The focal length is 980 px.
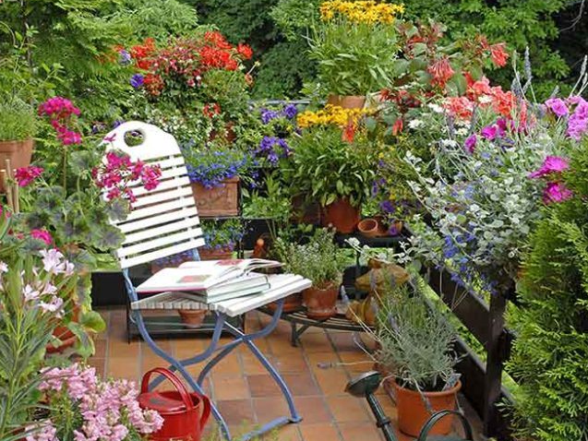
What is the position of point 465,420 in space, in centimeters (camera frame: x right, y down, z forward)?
(49, 58, 282)

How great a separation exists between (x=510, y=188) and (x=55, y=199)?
57.5 inches

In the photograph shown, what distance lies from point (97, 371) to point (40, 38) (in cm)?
150

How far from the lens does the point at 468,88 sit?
4.69 meters

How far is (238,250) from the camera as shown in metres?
4.92

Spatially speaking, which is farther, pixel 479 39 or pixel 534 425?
pixel 479 39

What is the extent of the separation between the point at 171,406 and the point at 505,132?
161 centimetres

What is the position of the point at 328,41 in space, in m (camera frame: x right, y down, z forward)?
(0.18, -0.97, 5.33)

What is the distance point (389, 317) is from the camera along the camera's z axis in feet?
12.1

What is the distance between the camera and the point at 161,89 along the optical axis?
514cm

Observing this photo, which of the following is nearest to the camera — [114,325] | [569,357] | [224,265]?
[569,357]

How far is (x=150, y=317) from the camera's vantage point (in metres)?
4.64

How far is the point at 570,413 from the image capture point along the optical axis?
7.61 feet

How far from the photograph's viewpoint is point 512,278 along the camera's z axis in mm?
3224

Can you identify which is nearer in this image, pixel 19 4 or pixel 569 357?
pixel 569 357

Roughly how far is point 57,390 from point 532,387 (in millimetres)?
1241

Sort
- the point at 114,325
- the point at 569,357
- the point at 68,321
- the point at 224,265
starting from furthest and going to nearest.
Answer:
the point at 114,325 → the point at 224,265 → the point at 68,321 → the point at 569,357

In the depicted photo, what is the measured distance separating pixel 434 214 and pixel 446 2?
8103mm

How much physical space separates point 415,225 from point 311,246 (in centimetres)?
61

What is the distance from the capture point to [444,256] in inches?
139

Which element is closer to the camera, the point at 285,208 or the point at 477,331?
the point at 477,331

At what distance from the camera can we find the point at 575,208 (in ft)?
7.78

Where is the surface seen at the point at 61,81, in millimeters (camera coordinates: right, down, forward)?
(-1057, -631, 4462)
